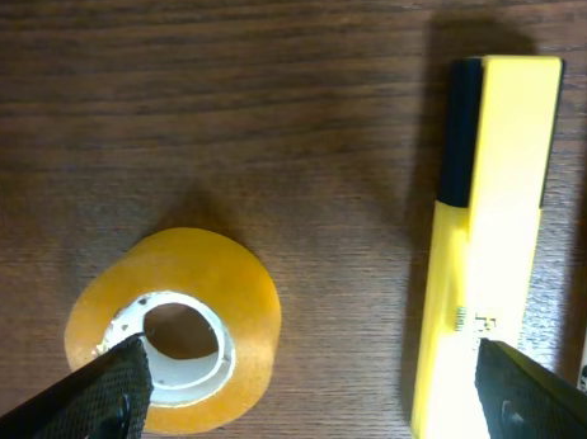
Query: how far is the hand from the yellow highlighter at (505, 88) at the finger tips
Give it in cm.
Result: Distance is 7.3 centimeters.
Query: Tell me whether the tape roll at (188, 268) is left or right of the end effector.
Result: I'd say left.
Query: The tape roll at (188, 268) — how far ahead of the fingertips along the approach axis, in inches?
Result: 0.6 inches more.
